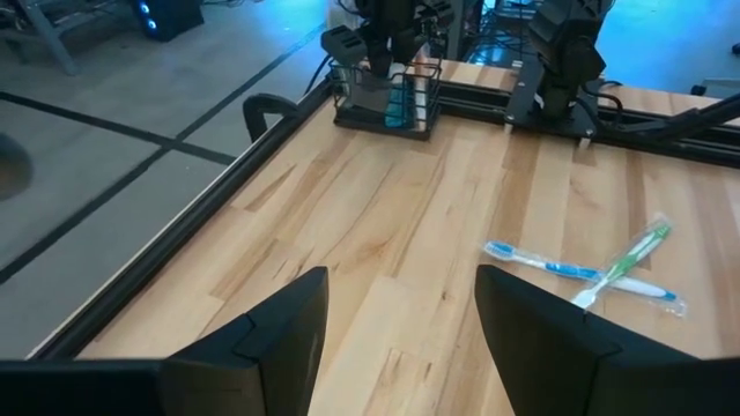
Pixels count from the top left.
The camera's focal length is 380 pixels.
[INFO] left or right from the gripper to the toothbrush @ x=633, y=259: Right.
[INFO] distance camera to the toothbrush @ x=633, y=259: 0.389 meters.
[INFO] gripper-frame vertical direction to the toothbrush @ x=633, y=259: Down.
